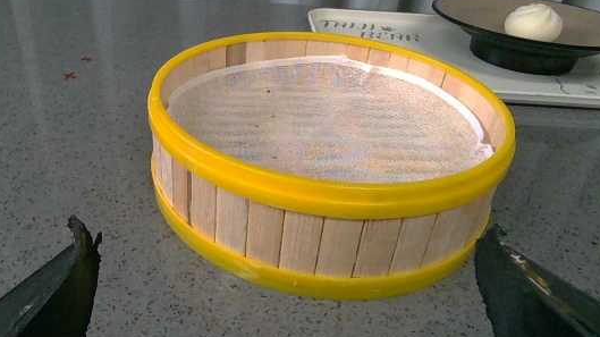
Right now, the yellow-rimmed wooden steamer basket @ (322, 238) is 10.8 centimetres from the gripper tips.
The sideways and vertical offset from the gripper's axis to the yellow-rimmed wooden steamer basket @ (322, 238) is 2.8 centimetres to the right and 6.5 centimetres down.
